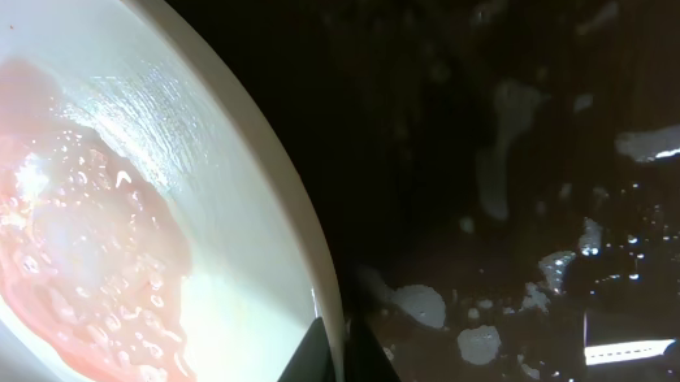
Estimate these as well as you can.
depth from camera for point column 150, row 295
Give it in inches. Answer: 4.7 in from the camera.
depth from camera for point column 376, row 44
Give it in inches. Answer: 2.8 in from the camera.
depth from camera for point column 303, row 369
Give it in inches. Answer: 2.7 in from the camera.
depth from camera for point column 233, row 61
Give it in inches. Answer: 3.3 in from the camera.
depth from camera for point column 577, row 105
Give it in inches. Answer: 2.5 in from the camera.
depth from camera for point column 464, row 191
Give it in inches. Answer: 3.0 in from the camera.
